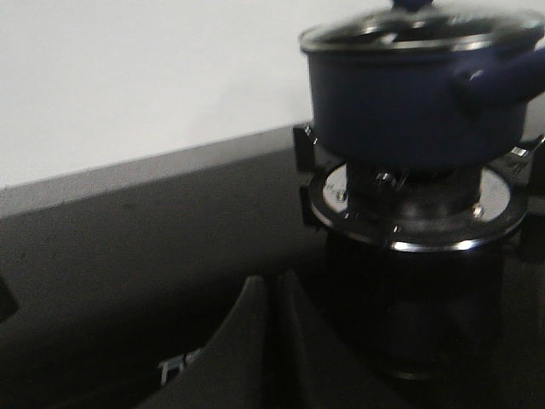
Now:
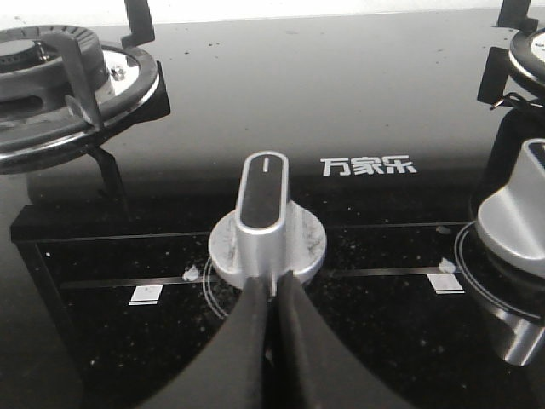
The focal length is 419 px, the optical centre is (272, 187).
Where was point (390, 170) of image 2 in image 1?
hidden
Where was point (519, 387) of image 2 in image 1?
out of view
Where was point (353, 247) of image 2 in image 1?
out of view
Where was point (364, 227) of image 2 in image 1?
out of view
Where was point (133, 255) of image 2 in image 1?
out of view
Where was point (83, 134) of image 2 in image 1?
out of view
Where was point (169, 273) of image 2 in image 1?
out of view
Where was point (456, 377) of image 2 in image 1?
out of view
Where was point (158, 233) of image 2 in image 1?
out of view
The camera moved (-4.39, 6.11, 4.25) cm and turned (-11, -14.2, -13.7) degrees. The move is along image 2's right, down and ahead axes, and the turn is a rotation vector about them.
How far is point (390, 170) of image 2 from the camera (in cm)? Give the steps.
In image 1: hidden, so can't triangulate
Depth ≈ 22.4 cm
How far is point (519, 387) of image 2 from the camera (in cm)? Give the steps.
In image 1: out of view, so can't triangulate
Depth ≈ 12.4 cm
